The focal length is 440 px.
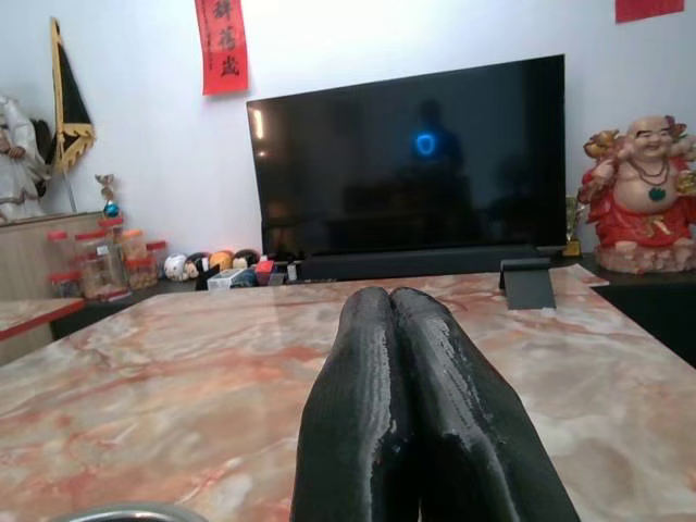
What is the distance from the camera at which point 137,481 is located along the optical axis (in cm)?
34.5

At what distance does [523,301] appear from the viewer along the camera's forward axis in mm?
636

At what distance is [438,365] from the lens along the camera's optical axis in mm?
68

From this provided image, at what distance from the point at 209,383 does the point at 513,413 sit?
1.616 feet

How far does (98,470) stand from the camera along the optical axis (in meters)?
0.365

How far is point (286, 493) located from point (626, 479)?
9.03 inches

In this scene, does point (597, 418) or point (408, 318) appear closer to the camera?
point (408, 318)

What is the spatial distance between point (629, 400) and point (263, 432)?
0.319m

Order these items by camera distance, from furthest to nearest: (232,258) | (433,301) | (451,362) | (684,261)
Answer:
(232,258) > (684,261) > (433,301) > (451,362)

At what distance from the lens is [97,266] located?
1697 millimetres

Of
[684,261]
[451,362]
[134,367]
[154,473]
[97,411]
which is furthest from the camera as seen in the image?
[684,261]

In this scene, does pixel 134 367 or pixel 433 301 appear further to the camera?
pixel 134 367

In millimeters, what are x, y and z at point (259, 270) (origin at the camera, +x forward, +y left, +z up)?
(1535, 306, -56)

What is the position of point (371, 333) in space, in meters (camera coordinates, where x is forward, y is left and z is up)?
(0.077, -0.004, -0.014)

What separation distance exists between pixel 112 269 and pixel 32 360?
115.0 centimetres

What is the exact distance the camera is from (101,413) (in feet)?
1.511

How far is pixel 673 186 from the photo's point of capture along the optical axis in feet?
4.096

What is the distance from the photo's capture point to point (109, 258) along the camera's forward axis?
1.705m

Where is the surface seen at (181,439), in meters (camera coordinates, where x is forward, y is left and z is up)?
(0.395, 0.149, -0.167)

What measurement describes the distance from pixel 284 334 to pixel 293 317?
0.258 ft

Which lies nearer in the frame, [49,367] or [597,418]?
[597,418]

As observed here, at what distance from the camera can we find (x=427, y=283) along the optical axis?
82.5 cm

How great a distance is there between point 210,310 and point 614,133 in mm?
1271
